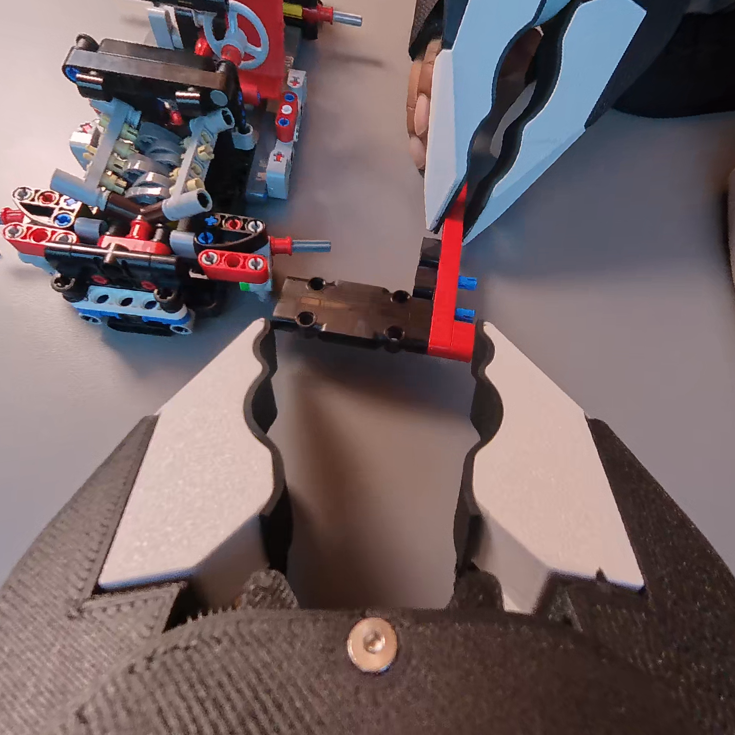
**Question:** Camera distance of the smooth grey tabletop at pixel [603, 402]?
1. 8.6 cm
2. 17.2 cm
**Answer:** 2.

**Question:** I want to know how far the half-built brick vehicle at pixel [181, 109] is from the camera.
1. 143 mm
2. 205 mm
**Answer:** 1.

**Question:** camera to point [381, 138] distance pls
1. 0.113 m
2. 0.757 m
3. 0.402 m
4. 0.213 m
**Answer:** 4.

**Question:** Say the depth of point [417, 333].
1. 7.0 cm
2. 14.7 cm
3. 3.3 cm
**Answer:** 2.

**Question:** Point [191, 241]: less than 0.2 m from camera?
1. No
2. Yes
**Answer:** 2.

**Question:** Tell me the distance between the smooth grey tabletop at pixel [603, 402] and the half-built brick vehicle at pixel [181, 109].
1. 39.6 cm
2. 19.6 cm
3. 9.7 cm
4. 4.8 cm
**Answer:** 2.

